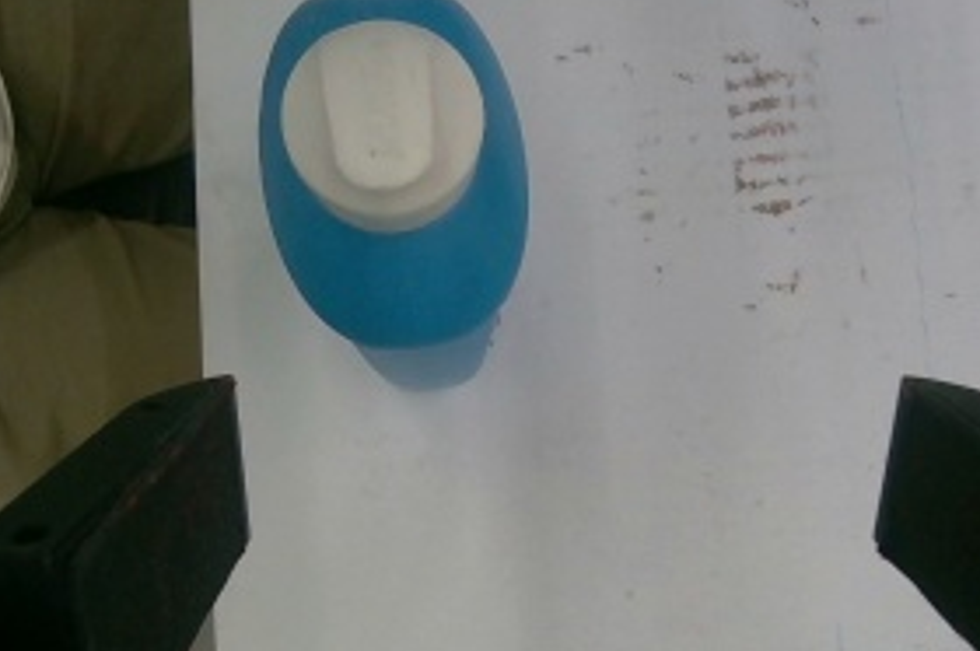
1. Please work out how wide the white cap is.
3.2 centimetres
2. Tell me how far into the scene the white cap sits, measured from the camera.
11.4 centimetres
